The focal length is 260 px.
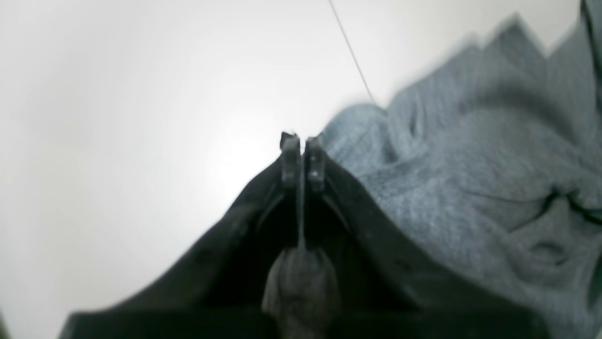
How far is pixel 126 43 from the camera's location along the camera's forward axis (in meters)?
0.175

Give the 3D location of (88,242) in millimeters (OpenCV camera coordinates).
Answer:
(-137, 44, 159)

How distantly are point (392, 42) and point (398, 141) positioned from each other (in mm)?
82

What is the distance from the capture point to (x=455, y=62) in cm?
20.7

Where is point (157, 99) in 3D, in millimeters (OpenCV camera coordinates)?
(-101, -50, 174)

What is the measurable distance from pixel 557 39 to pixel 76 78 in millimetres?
389

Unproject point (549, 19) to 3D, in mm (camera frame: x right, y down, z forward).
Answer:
(224, -140, 229)

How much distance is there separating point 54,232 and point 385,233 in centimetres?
20.1

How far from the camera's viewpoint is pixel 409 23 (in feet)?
0.682

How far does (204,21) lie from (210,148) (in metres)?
0.094

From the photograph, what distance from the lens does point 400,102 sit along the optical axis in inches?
7.69

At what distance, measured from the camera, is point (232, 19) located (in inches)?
7.38

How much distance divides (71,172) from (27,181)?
26mm

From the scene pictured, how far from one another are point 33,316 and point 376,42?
29.6 centimetres

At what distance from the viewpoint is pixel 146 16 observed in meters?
0.179

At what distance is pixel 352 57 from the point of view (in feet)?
0.647

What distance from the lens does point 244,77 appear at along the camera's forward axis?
0.603ft

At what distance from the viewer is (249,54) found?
0.186 m
